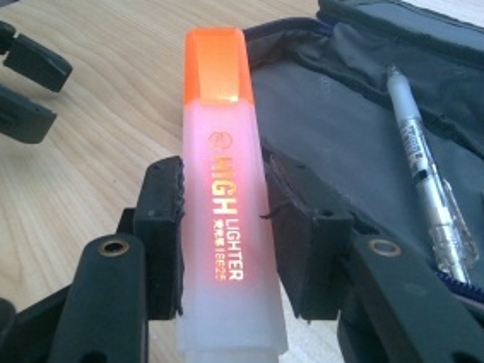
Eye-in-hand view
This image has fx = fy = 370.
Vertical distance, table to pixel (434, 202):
2.1 centimetres
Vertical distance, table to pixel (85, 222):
0.0 centimetres
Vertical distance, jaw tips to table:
7.7 centimetres
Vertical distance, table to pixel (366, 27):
3.4 centimetres
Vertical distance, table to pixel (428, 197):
2.1 centimetres
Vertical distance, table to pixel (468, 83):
2.8 centimetres
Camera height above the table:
16.7 centimetres
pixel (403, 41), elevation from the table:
3.4 centimetres
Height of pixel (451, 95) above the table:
2.0 centimetres
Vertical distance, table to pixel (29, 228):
0.0 centimetres
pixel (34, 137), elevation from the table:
2.3 centimetres
